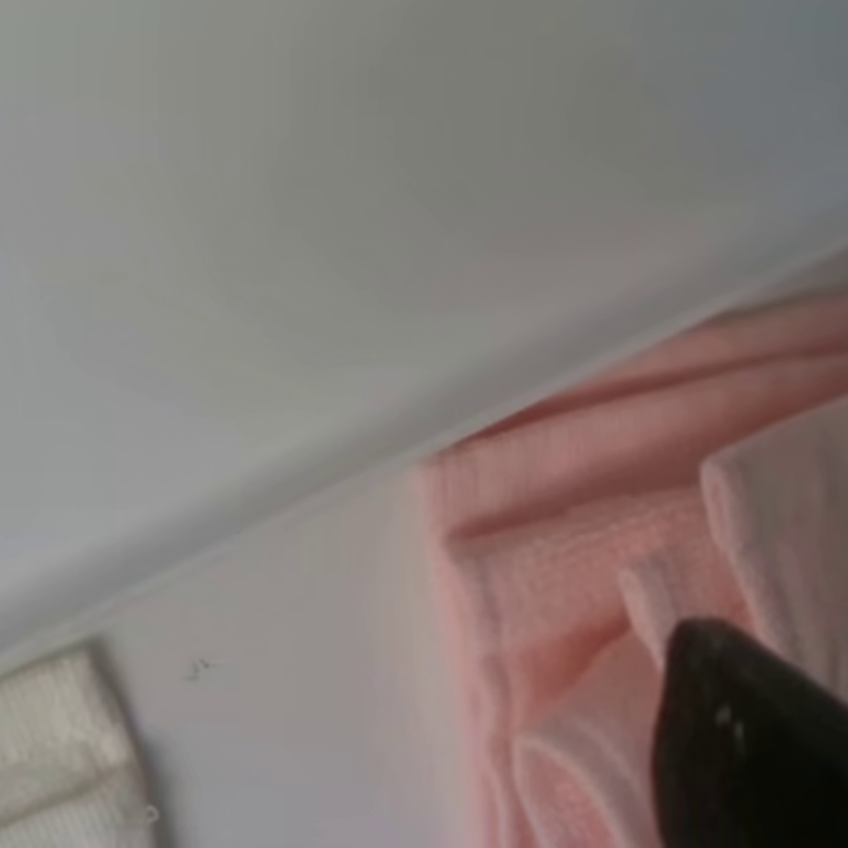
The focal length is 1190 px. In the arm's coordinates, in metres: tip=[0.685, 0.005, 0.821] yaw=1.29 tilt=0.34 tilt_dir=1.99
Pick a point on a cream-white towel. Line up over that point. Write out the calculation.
Cream-white towel: at (36, 751)
Where the gripper would land: (139, 468)
Offset right in the picture ≈ -0.020 m
Offset up in the picture ≈ -0.050 m
Picture right, in the arm's axes = (cos(yaw), sin(yaw)) = (cos(1.29), sin(1.29)) = (0.277, 0.961)
Picture up, in the arm's axes = (-sin(yaw), cos(yaw)) = (-0.961, 0.277)
Move = offset right · picture right + offset up · picture up = -0.020 · (0.277, 0.961) + (-0.050) · (-0.961, 0.277) = (0.043, -0.033) m
New position = tip + move = (0.685, 0.005) + (0.043, -0.033) = (0.728, -0.028) m
Length of the move = √(0.043² + (-0.033)²) = 0.054 m
Lined up to begin with (within 0.02 m)? 0.054 ≥ 0.02, so no
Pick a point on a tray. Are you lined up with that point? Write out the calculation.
Tray: at (202, 202)
Where the gripper would land: (139, 468)
Offset right in the picture ≈ 0.012 m
Offset up in the picture ≈ 0.045 m
Picture right, in the arm's axes = (cos(yaw), sin(yaw)) = (cos(1.29), sin(1.29)) = (0.277, 0.961)
Picture up, in the arm's axes = (-sin(yaw), cos(yaw)) = (-0.961, 0.277)
Move = offset right · picture right + offset up · picture up = 0.012 · (0.277, 0.961) + 0.045 · (-0.961, 0.277) = (-0.040, 0.024) m
New position = tip + move = (0.685, 0.005) + (-0.040, 0.024) = (0.645, 0.029) m
Length of the move = √((-0.040)² + 0.024²) = 0.047 m
Lined up (within 0.02 m)? 0.047 ≥ 0.02, so no
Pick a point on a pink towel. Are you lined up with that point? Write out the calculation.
Pink towel: at (633, 535)
Where the gripper would land: (139, 468)
Offset right in the picture ≈ 0.091 m
Offset up in the picture ≈ -0.017 m
Picture right, in the arm's axes = (cos(yaw), sin(yaw)) = (cos(1.29), sin(1.29)) = (0.277, 0.961)
Picture up, in the arm's axes = (-sin(yaw), cos(yaw)) = (-0.961, 0.277)
Move = offset right · picture right + offset up · picture up = 0.091 · (0.277, 0.961) + (-0.017) · (-0.961, 0.277) = (0.042, 0.083) m
New position = tip + move = (0.685, 0.005) + (0.042, 0.083) = (0.727, 0.088) m
Length of the move = √(0.042² + 0.083²) = 0.093 m
Lined up (within 0.02 m)? 0.093 ≥ 0.02, so no
